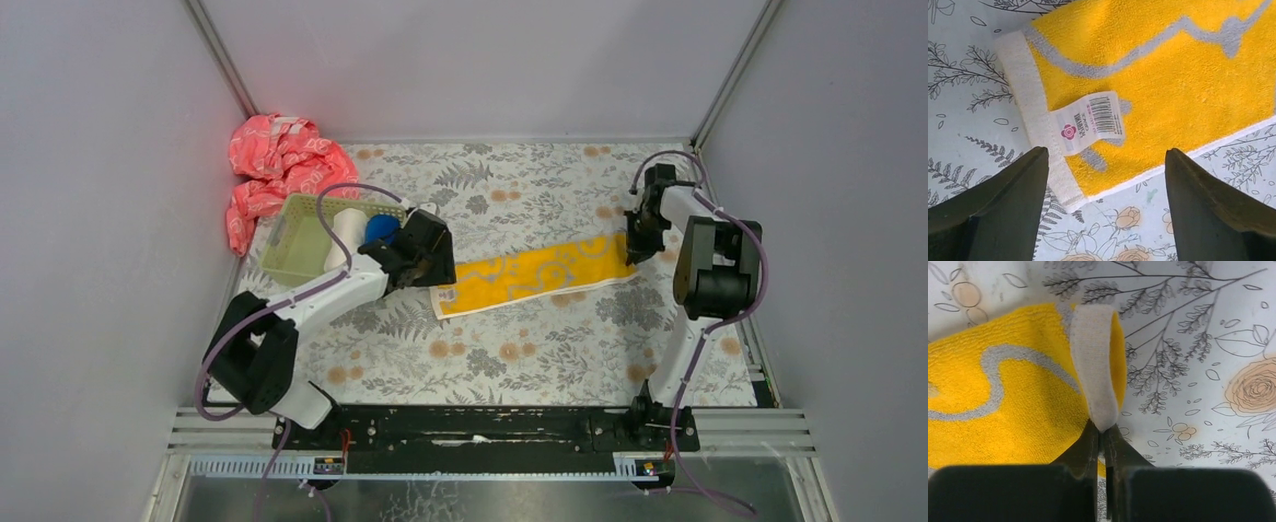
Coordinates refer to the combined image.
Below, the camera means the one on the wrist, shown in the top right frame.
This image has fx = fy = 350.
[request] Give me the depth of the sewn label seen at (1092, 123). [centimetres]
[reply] ~21.3 cm.
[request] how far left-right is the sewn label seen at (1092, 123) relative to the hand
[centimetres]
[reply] 1.0 cm to the left.
